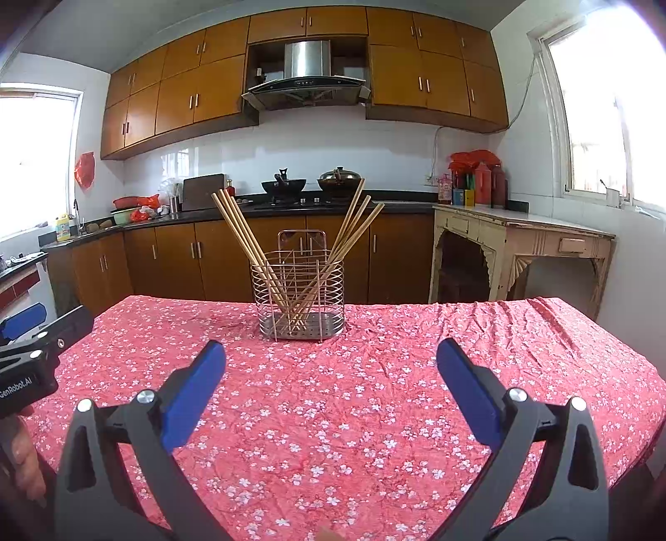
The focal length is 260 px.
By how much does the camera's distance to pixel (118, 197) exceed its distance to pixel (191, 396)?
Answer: About 1.81 m
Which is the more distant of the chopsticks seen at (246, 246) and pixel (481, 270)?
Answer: Pixel (481, 270)
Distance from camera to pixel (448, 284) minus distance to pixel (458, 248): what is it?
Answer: About -0.23 m
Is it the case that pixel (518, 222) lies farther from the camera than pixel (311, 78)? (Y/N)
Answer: N
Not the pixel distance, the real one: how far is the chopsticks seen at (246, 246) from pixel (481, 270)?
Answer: About 1.35 m
